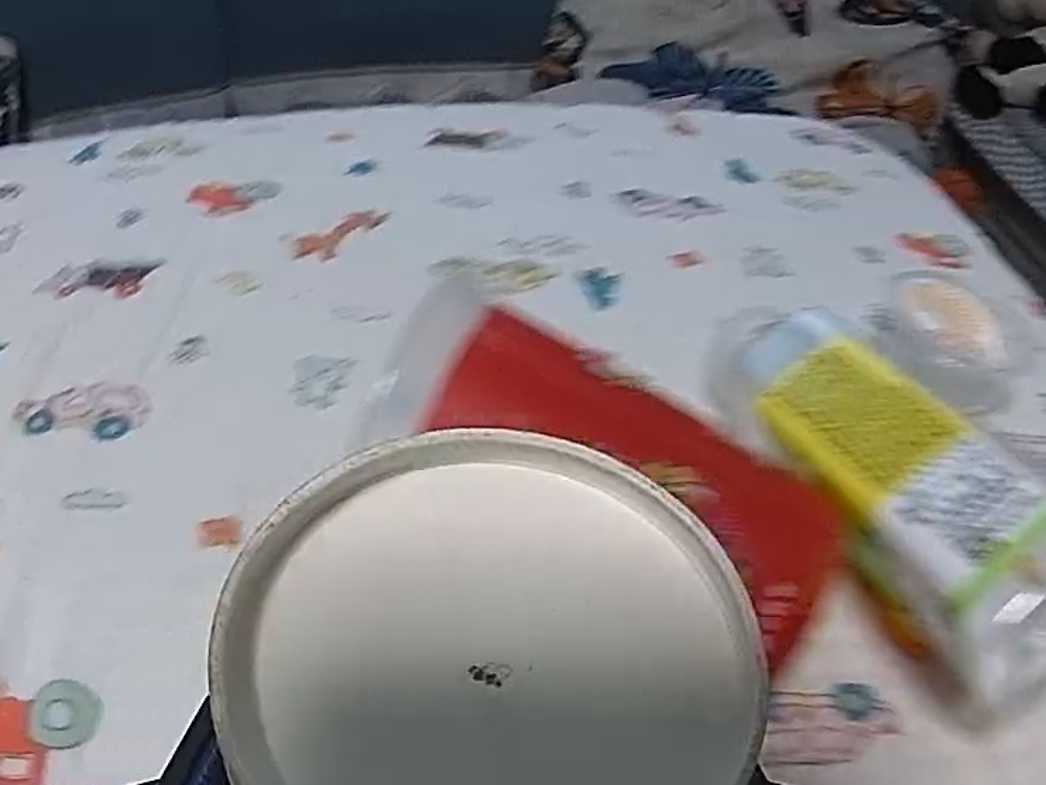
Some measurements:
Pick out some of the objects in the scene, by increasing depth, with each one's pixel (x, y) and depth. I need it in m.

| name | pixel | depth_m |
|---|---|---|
| red packet | [779, 534] | 0.193 |
| round clear container | [959, 343] | 0.300 |

